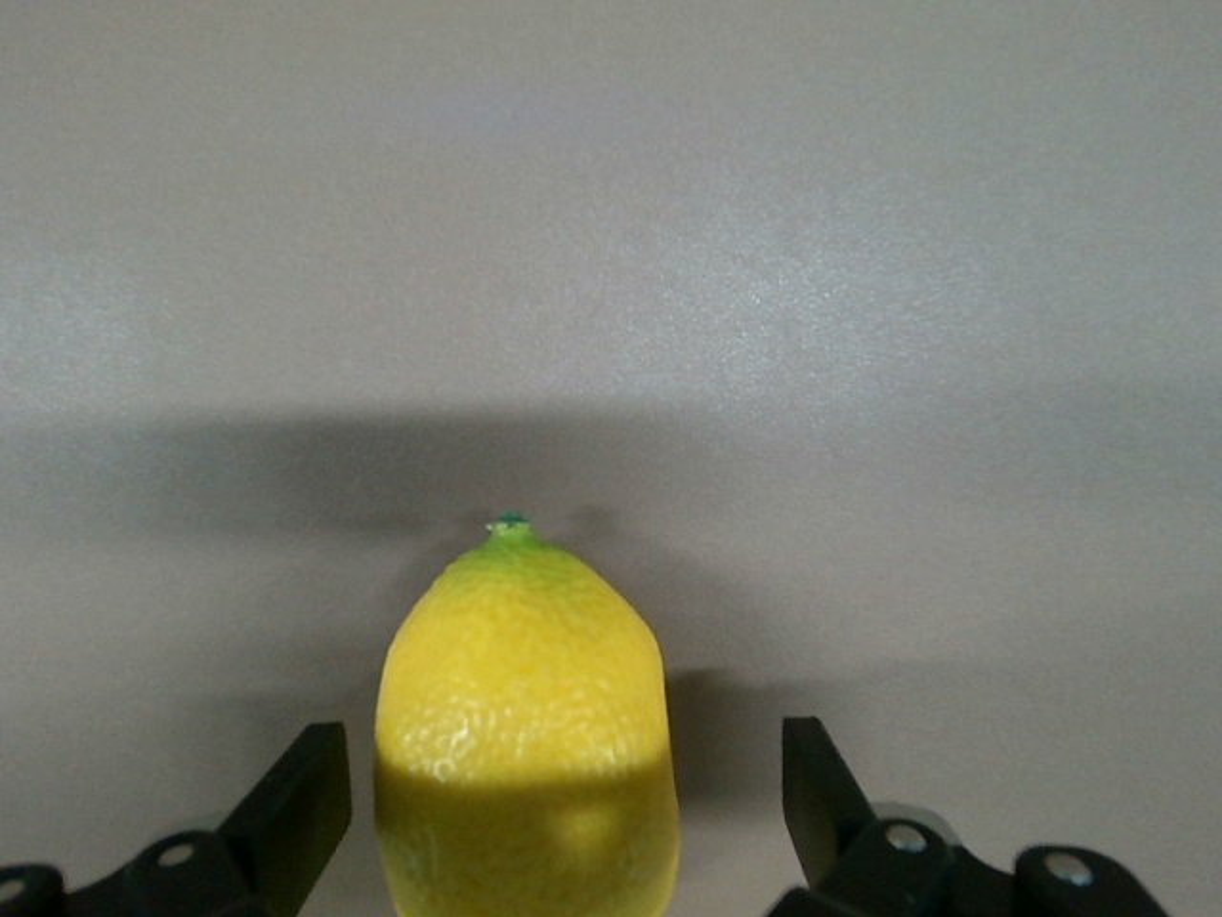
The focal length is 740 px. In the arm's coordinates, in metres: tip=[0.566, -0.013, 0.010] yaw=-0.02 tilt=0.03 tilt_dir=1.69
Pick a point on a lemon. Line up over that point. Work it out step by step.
Lemon: pixel (526, 738)
Spot straight below the gripper: (566, 730)
Gap right in the image ≈ -0.003 m
Gap up in the image ≈ 0.017 m
Image right, in the arm's axes = (cos(yaw), sin(yaw)) = (cos(-0.02), sin(-0.02)) = (1.000, -0.020)
Image up, in the arm's axes = (-sin(yaw), cos(yaw)) = (0.020, 1.000)
Move = gap right × image right + gap up × image up = -0.003 × (1.000, -0.020) + 0.017 × (0.020, 1.000) = (-0.003, 0.017) m
Target = tip + move = (0.566, -0.013) + (-0.003, 0.017) = (0.563, 0.004) m
Length of the move = √((-0.003)² + 0.017²) = 0.017 m
Lined up already (within 0.02 m)? 0.017 < 0.02, so yes
